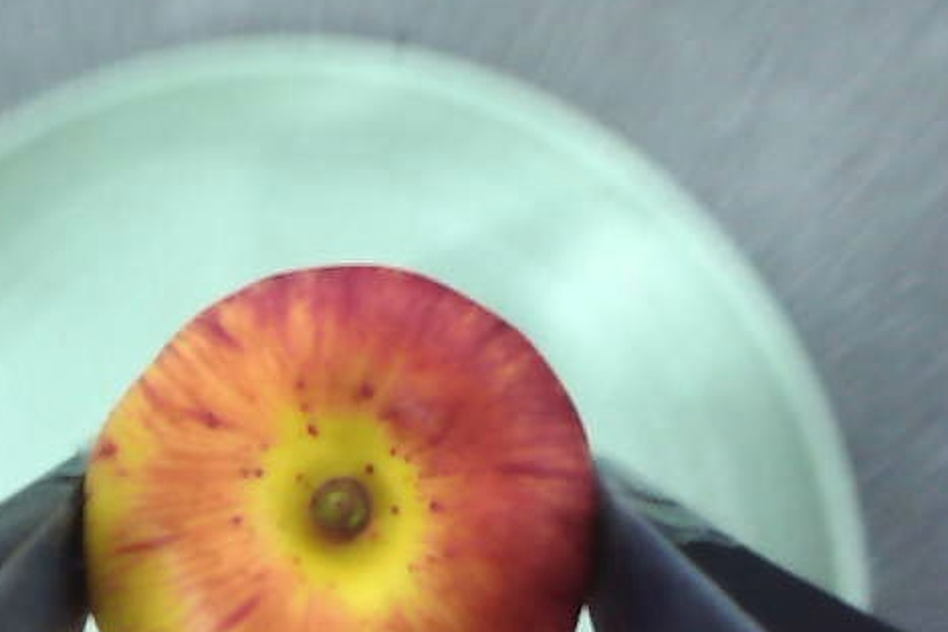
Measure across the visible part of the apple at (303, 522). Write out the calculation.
Real span ≈ 6.1 cm
Opposite edges: (84, 535), (596, 505)
Span in pixels = √((596 - 84)² + (535 - 505)²) = 513 px
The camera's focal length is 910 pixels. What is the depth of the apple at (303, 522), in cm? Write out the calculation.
Distance = focal length · real span / span in pixels = 910 · 6.1 / 513 = 10.8 cm
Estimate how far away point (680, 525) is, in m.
0.108
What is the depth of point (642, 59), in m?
0.218
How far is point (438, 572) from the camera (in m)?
0.100
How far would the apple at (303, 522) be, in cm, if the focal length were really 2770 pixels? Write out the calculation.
Distance = focal length · real span / span in pixels = 2770 · 6.1 / 513 = 32.9 cm
